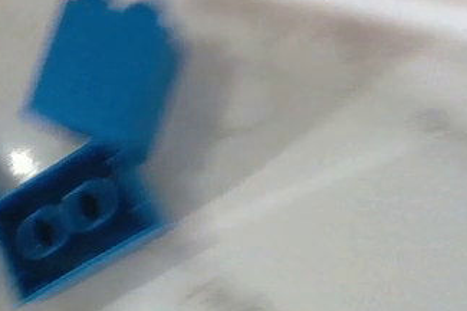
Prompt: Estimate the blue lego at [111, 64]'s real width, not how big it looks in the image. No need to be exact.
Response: 4 centimetres

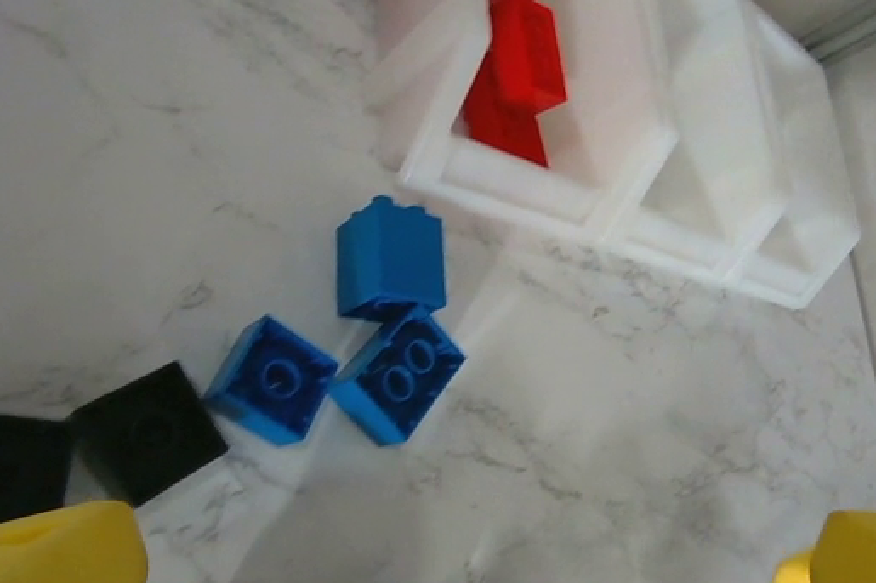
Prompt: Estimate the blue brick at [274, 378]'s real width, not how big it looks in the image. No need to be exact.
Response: 3 centimetres

